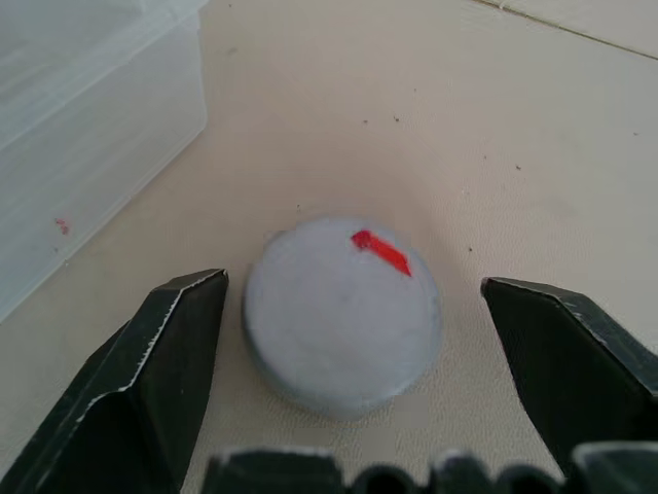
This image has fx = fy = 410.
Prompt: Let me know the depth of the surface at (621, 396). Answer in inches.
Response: ~2.3 inches

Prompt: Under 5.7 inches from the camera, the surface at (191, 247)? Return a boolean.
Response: true

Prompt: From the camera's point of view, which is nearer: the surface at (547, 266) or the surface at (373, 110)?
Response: the surface at (547, 266)

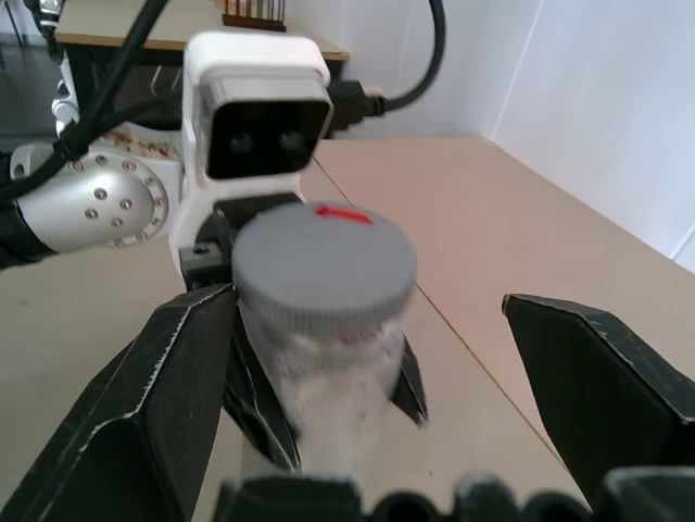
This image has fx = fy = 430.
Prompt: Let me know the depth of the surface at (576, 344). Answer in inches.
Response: ~3.0 inches

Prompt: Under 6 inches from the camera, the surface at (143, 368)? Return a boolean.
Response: true

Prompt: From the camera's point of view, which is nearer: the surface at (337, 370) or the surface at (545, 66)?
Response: the surface at (337, 370)

